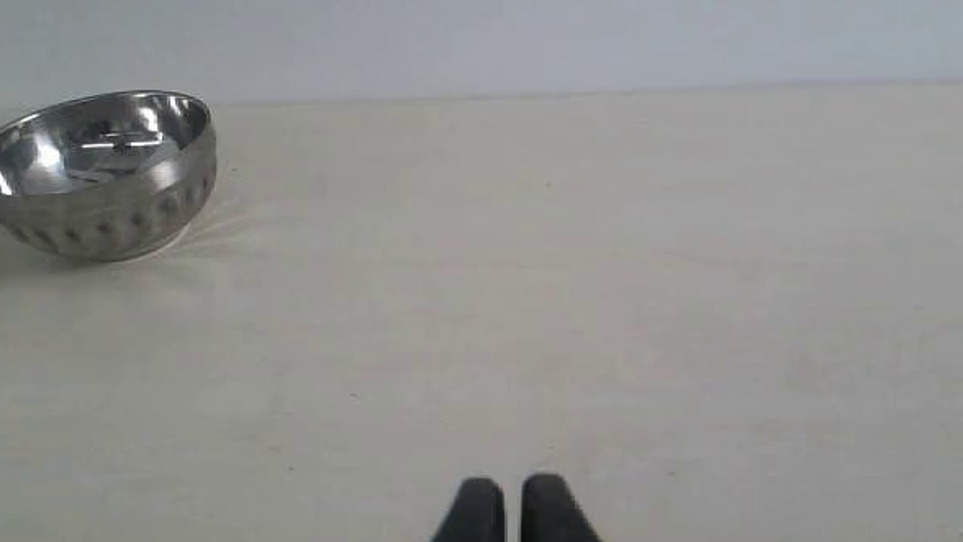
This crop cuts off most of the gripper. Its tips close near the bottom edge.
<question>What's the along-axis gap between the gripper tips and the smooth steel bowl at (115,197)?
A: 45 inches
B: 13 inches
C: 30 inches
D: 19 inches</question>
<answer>B</answer>
